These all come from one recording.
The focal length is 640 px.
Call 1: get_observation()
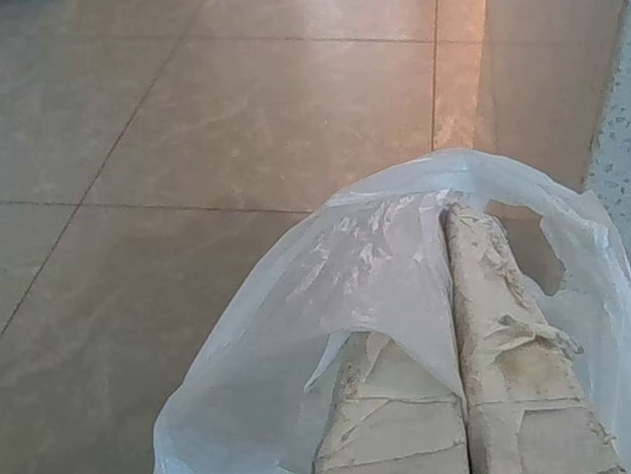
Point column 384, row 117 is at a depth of 1.29 m.
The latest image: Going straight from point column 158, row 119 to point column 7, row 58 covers 0.50 m.
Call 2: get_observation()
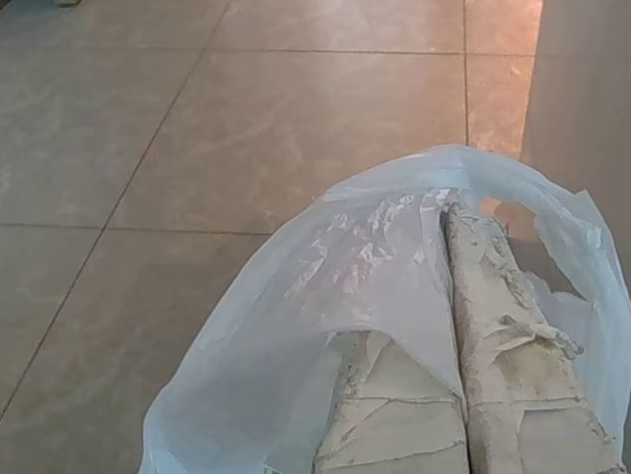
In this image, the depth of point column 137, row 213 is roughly 1.14 m.
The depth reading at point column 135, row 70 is 1.51 m.
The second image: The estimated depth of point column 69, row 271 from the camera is 1.05 m.
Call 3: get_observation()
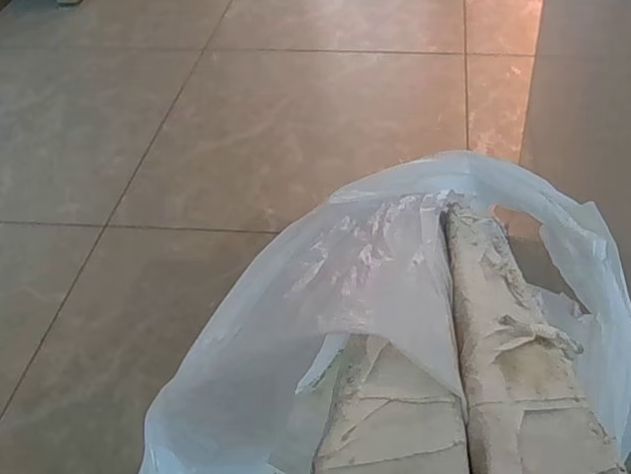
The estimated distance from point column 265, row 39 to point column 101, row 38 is 0.40 m.
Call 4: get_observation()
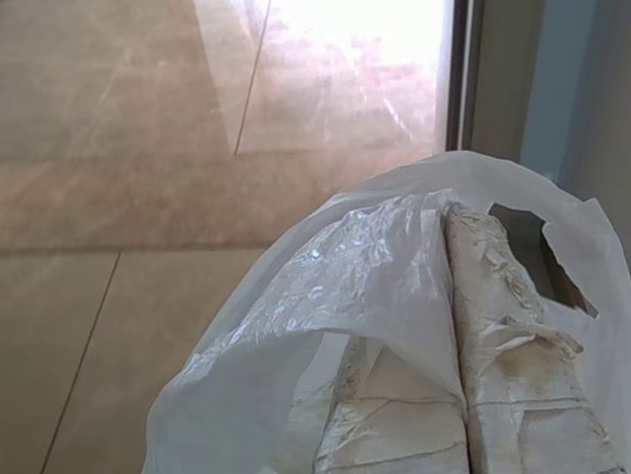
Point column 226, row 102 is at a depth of 1.37 m.
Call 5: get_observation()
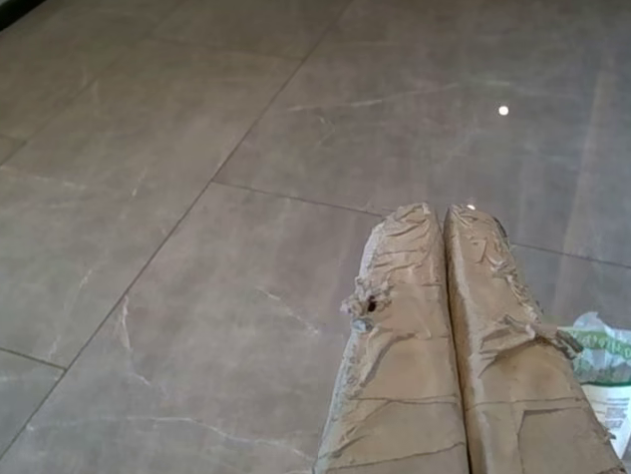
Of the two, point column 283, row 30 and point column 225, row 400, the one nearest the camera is point column 225, row 400.
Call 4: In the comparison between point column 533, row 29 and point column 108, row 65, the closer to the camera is point column 533, row 29.
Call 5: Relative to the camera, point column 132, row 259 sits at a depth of 1.05 m.
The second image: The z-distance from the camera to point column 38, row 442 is 0.83 m.
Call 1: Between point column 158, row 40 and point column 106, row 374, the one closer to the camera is point column 106, row 374.
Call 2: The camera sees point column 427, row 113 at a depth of 1.29 m.
